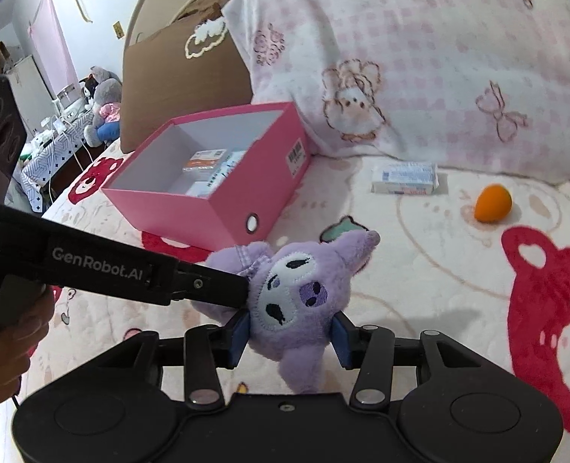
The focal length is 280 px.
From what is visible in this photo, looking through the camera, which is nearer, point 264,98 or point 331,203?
point 331,203

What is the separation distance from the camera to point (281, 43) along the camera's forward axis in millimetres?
378

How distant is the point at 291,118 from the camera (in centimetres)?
35.8

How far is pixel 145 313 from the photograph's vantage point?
31.6 cm

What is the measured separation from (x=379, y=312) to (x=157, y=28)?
97.1cm

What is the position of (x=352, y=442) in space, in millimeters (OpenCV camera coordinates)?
(13, 40, 41)

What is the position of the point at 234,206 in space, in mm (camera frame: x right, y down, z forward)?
(-53, -27, 295)

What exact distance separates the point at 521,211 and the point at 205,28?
2.163ft

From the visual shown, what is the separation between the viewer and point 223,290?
0.123m

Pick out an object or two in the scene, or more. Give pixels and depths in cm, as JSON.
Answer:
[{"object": "box", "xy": [198, 213], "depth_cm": 29.4}, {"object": "cardboard sheet", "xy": [183, 78], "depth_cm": 56.7}]

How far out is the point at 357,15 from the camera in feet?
0.976

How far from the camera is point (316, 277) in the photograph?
0.125 metres

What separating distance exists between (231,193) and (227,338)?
21.1 centimetres

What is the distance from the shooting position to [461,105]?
0.896ft

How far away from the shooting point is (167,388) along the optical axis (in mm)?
244

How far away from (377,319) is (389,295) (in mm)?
27

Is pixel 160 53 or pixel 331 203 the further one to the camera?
pixel 160 53

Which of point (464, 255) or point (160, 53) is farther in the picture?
point (160, 53)
